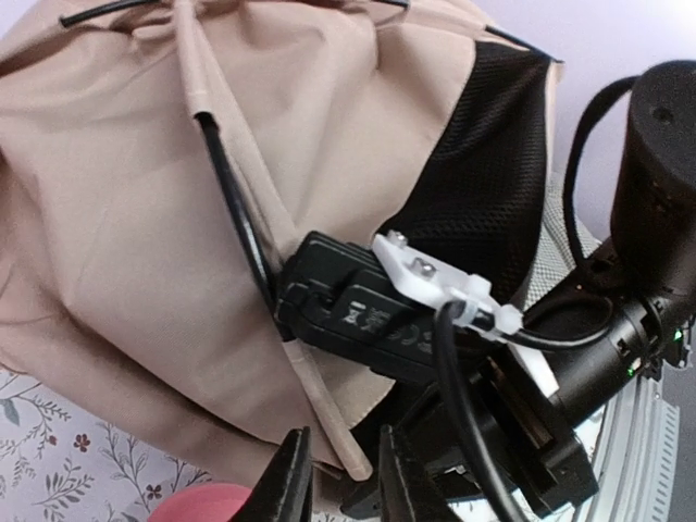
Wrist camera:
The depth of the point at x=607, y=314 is 4.5 in.
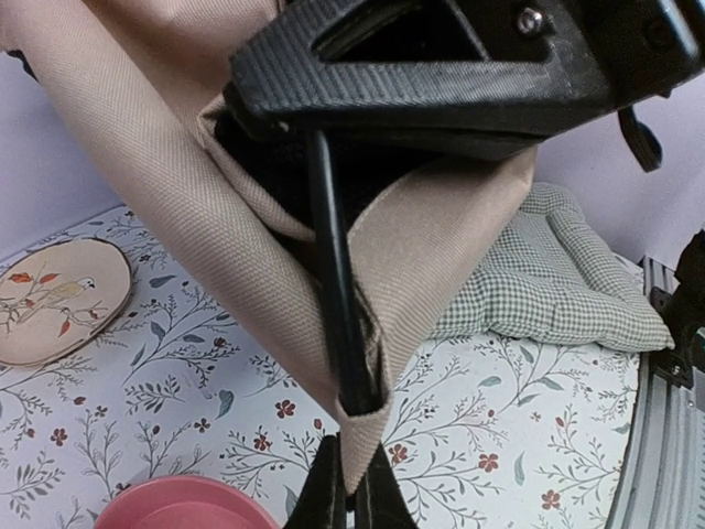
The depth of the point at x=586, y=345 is 14.2 in.
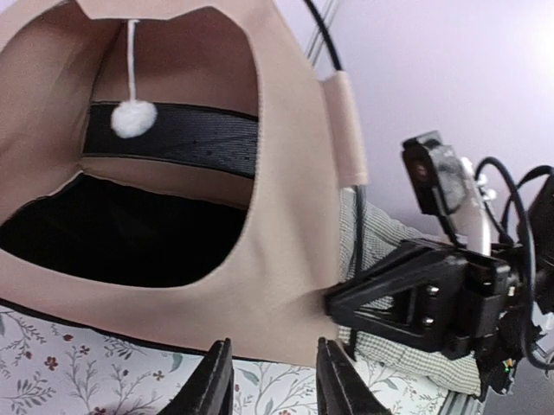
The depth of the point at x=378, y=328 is 6.4 in.
